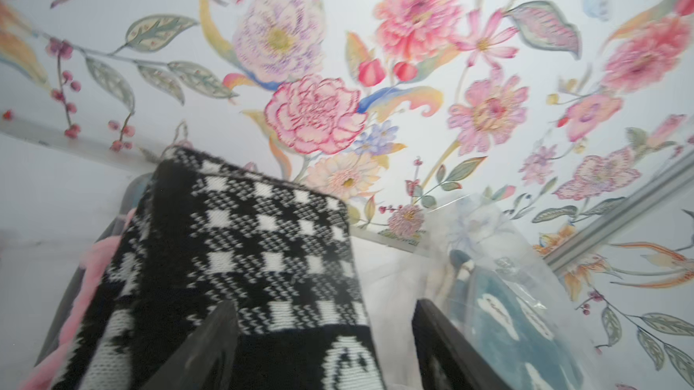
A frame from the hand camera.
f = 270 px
To reach the black-and-white knit blanket at 230,233, the hand has to go left.
The black-and-white knit blanket at 230,233 sits 215mm from the camera.
